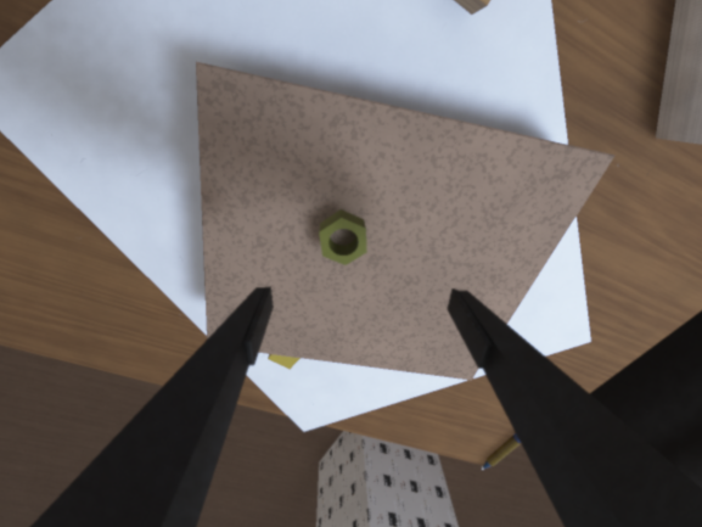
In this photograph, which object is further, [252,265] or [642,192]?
[642,192]

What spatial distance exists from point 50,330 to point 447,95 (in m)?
0.40

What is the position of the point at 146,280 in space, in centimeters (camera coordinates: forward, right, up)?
(24.4, -17.9, -1.4)

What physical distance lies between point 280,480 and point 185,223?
231.5cm

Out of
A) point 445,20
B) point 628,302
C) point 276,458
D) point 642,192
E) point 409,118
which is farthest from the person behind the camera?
point 276,458

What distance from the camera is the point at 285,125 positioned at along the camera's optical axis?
143 mm

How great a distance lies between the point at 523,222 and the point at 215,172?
6.97 inches

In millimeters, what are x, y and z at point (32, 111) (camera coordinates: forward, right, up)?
(175, -205, 98)

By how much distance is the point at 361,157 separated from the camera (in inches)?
6.00

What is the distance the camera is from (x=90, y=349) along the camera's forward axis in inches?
11.09

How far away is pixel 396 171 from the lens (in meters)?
0.16

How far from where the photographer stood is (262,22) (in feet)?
0.53

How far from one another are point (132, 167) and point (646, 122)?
350 millimetres

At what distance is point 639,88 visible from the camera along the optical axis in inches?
7.52

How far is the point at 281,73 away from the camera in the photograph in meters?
0.17

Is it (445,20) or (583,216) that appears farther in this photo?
(583,216)

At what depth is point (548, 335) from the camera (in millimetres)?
296
